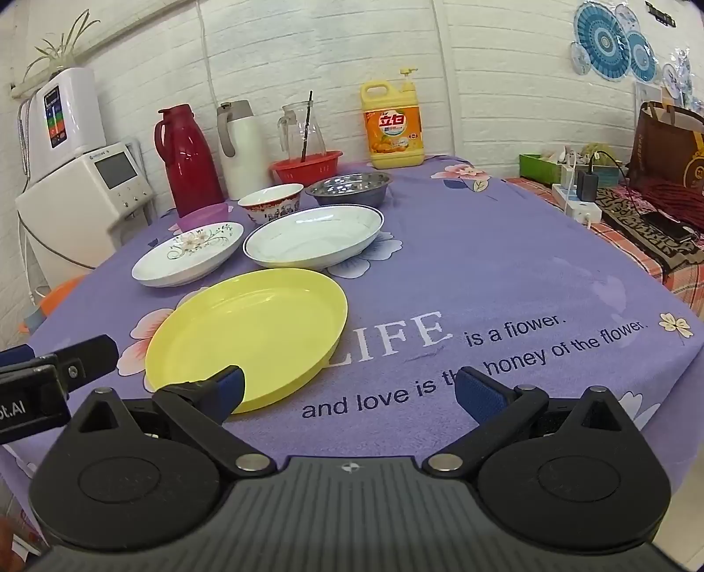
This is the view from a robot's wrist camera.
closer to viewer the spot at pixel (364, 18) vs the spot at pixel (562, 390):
the spot at pixel (562, 390)
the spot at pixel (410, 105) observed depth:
710 millimeters
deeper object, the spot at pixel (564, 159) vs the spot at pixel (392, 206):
the spot at pixel (564, 159)
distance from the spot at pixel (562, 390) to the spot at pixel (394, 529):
178 millimeters
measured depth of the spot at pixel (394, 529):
40 millimeters
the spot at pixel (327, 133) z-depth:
842 millimeters
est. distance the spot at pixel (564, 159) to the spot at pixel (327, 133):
688 millimeters
